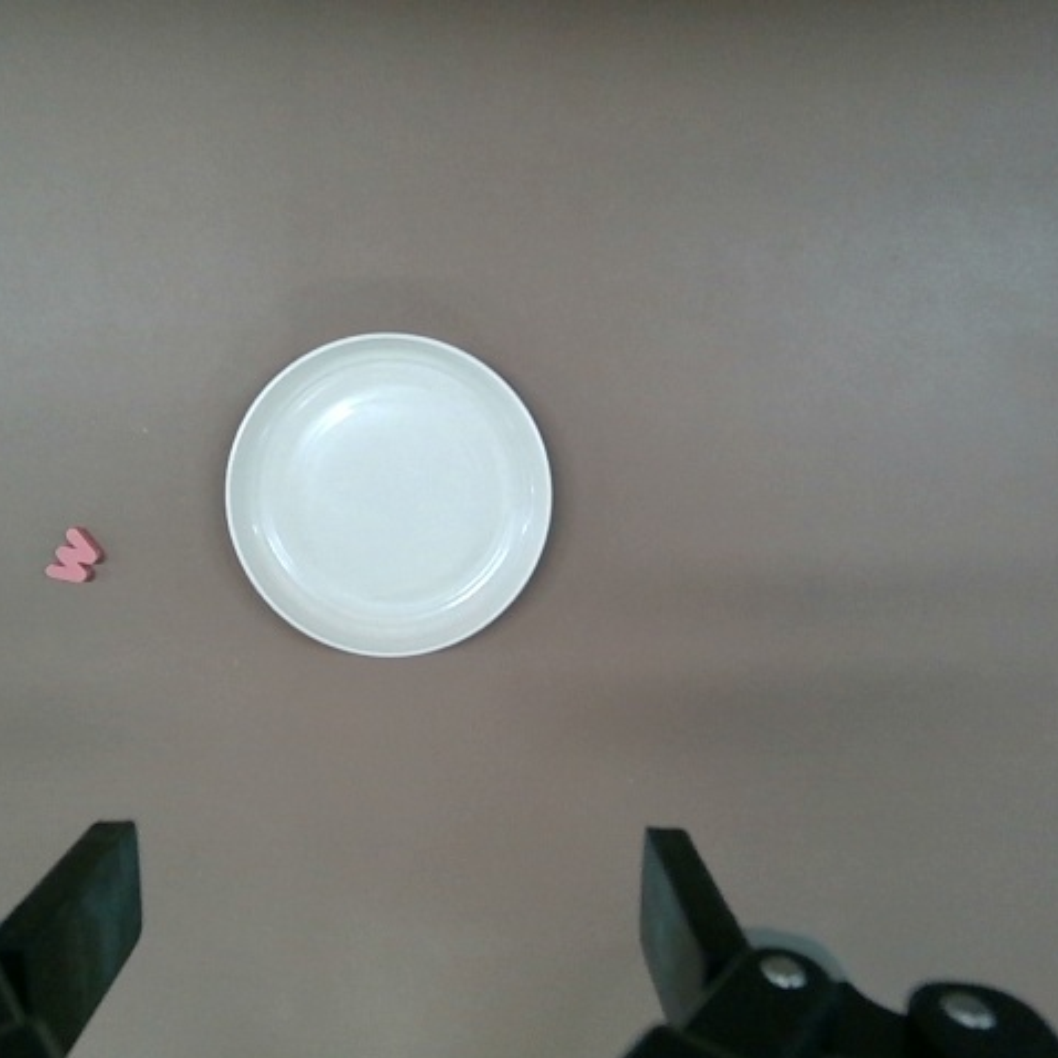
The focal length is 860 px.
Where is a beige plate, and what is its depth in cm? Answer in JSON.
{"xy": [390, 494], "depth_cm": 54.1}
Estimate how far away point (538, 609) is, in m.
0.557
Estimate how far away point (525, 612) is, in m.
0.557
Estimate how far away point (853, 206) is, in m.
0.522
